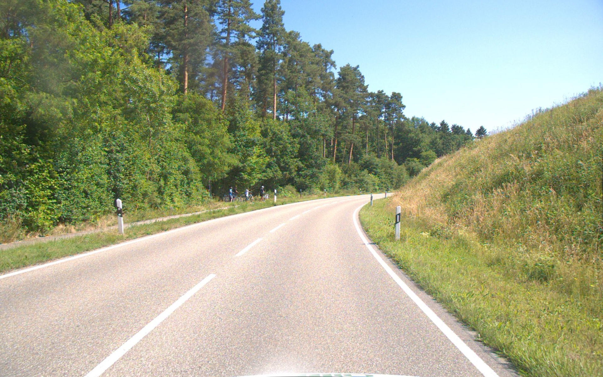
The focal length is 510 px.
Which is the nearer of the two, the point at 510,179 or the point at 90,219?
the point at 510,179

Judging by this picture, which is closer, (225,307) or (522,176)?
(225,307)

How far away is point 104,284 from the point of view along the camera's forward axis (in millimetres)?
7586

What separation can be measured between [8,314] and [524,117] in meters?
25.8

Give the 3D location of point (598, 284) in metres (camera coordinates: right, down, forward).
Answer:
(3.44, 1.11, 5.97)

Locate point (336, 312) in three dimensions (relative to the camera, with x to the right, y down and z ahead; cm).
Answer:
(37, 148, 622)

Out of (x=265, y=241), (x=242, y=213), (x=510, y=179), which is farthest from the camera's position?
(x=242, y=213)

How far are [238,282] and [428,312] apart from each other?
310cm

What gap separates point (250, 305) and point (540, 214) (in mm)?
8401

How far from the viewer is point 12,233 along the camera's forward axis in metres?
14.9

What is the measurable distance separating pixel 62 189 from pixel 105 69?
4482 millimetres

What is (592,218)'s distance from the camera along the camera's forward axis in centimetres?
968

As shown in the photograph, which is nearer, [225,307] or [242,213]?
[225,307]

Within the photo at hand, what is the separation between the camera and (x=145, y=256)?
10578 millimetres

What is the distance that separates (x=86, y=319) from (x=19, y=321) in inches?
26.2

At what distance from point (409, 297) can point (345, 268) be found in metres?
2.52

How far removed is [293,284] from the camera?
7941mm

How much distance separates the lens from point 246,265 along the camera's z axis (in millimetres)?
9630

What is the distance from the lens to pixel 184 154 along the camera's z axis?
114 ft

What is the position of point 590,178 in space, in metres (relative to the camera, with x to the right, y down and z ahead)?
(6.71, -0.15, 11.98)

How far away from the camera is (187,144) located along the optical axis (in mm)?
40091

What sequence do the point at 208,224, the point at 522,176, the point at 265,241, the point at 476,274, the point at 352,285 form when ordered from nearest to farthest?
the point at 352,285
the point at 476,274
the point at 265,241
the point at 522,176
the point at 208,224

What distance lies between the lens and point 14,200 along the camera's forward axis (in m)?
15.3
